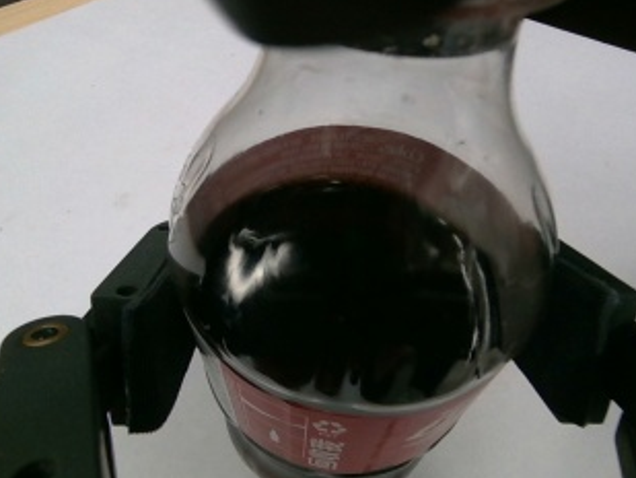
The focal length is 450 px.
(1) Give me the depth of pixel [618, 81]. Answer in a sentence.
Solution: From the viewpoint of this photo, pixel [618, 81] is 0.360 metres away.
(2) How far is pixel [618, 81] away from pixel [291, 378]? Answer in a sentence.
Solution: The actual distance between pixel [618, 81] and pixel [291, 378] is close to 0.407 metres.
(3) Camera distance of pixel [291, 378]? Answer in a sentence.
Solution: The range from the camera to pixel [291, 378] is 0.070 metres.
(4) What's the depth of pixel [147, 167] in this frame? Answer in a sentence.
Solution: From where the picture was taken, pixel [147, 167] is about 0.267 metres away.
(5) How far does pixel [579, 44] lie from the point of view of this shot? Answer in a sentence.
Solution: Seen from the camera, pixel [579, 44] lies at a depth of 0.394 metres.
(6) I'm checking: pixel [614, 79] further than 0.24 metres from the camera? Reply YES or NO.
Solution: YES
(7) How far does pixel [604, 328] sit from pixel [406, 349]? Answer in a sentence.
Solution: From pixel [406, 349] to pixel [604, 328] it is 0.037 metres.
